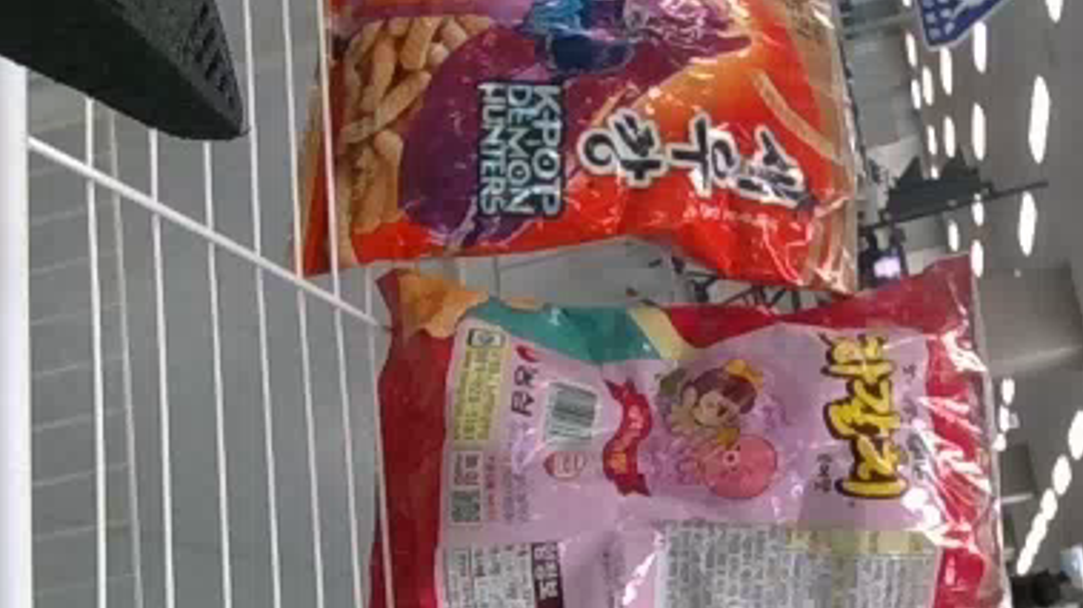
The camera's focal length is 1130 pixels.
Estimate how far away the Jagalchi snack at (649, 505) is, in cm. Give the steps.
True span ≈ 21.9 cm
Endpoints: (384, 515), (992, 493)
Span in pixels = √((992 − 384)² + (515 − 493)²) = 608 px
Distance = focal length × true span ÷ span in pixels = 1130 × 21.9 ÷ 608 = 40.7 cm
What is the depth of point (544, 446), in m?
0.386
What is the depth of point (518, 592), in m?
0.390
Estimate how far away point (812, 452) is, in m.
0.393
